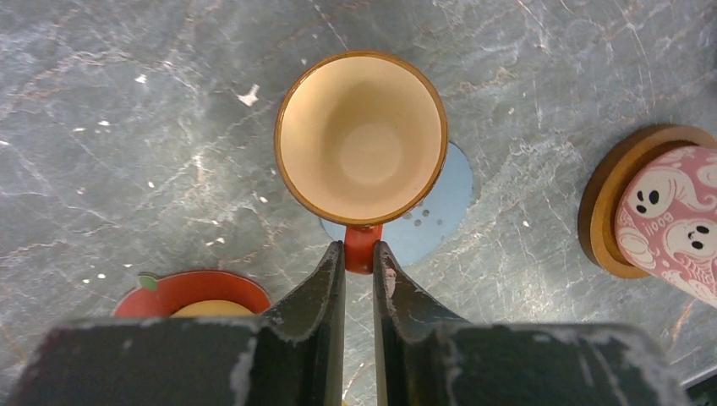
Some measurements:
Camera distance of pixel (585, 188)?
Answer: About 9.4 in from the camera.
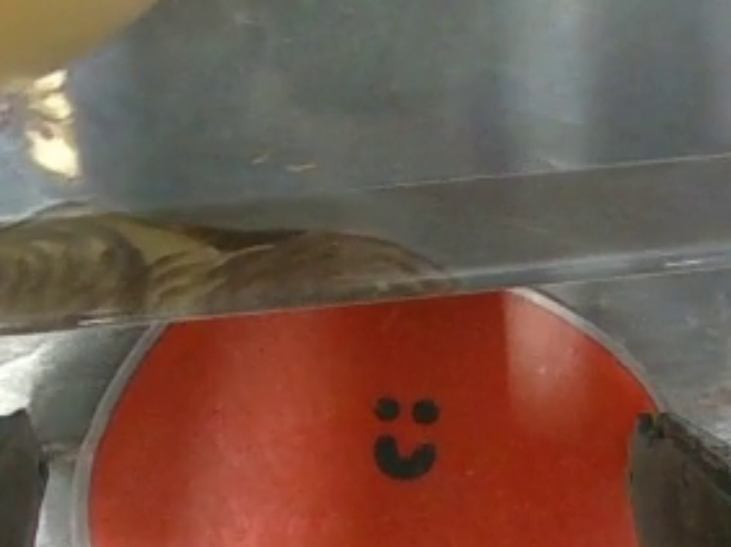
Camera distance of pixel (78, 143)?
Answer: About 5.7 in from the camera.
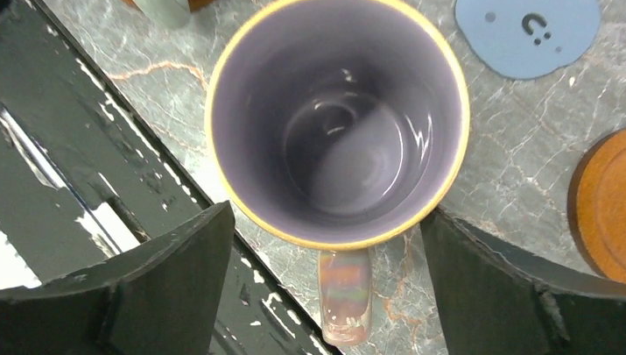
Camera distance of the purple mug at (336, 113)?
Answer: About 7.5 in from the camera.
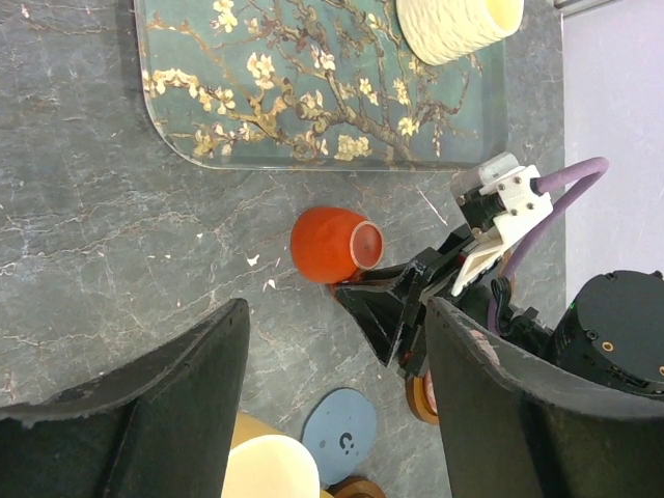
Camera distance of the teal tray at (238, 115)?
Answer: About 12.8 in from the camera.
